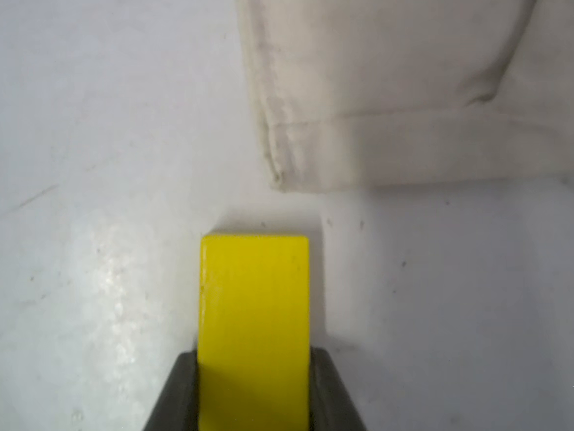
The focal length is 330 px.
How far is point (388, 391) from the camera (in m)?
0.099
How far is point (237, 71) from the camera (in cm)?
10.3
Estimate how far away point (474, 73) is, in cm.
10.2
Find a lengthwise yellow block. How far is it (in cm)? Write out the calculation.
Position in the image: (253, 353)
Edge pixels: (197, 359), (309, 359)
Size in the image = 309 - 197 = 112 px
Physical size ≈ 2.9 cm
Depth = focal length * physical size / size in the image = 330 * 2.9 / 112 = 8.5 cm
